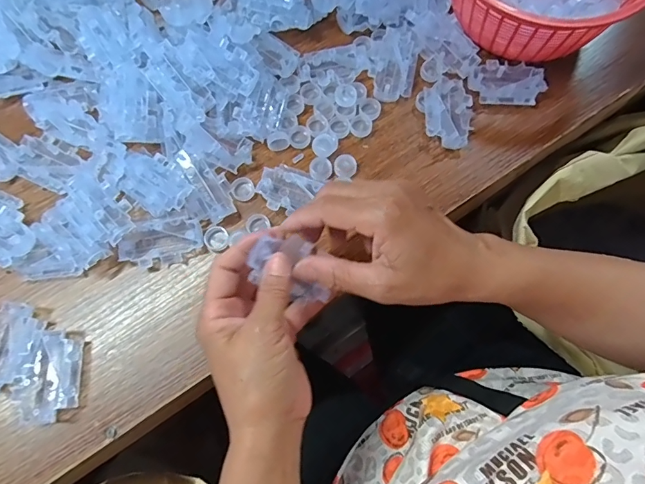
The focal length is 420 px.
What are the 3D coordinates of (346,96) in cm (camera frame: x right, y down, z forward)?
(2.3, -13.8, 40.3)

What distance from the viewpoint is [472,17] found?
386 mm

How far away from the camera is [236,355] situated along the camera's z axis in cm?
25.7

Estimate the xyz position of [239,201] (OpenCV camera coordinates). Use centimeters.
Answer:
(-7.4, -3.6, 38.2)

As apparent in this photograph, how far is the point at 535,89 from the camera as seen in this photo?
397mm

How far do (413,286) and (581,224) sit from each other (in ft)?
2.732

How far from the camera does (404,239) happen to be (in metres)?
0.258

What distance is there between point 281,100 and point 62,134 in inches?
8.06

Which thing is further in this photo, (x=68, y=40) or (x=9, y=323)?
(x=68, y=40)

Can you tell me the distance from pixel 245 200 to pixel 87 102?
183 millimetres

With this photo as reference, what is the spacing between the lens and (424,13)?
1.372ft

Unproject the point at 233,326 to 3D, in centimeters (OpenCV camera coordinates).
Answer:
(-5.7, 5.4, 27.1)

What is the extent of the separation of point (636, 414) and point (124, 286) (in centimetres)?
36.5

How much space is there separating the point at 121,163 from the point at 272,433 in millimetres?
261

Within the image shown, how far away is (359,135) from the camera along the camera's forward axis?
0.397m

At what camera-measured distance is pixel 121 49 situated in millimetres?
393

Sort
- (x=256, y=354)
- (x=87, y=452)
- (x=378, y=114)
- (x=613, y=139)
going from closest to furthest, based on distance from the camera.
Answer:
(x=256, y=354) → (x=87, y=452) → (x=378, y=114) → (x=613, y=139)

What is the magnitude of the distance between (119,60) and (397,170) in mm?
274

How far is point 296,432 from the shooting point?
273 millimetres

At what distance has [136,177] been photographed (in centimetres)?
36.2

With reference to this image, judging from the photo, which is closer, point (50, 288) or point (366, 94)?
point (50, 288)

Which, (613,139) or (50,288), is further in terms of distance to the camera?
(613,139)

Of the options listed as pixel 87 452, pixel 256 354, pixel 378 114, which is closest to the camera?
pixel 256 354
